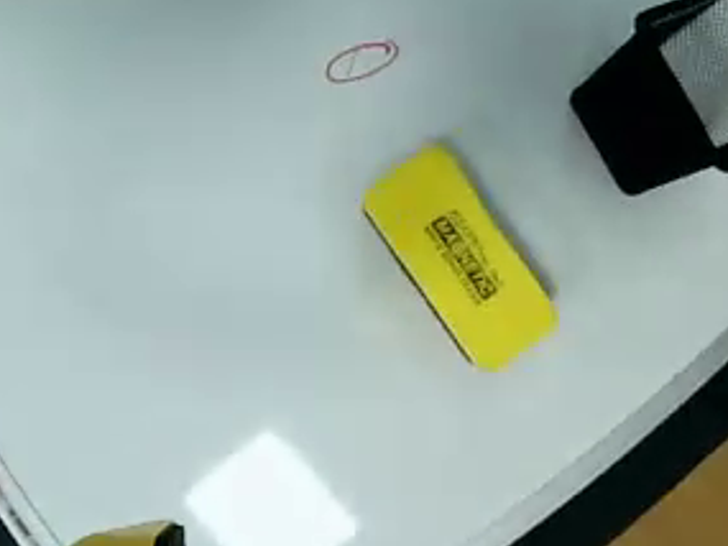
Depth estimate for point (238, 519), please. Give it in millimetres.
281 millimetres
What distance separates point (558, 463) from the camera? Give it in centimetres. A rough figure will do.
28 centimetres
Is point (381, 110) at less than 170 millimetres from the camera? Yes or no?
no
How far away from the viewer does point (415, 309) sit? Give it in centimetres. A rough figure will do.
28 centimetres
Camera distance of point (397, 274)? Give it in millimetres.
283 millimetres
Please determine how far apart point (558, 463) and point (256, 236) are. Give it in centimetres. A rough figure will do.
21 centimetres
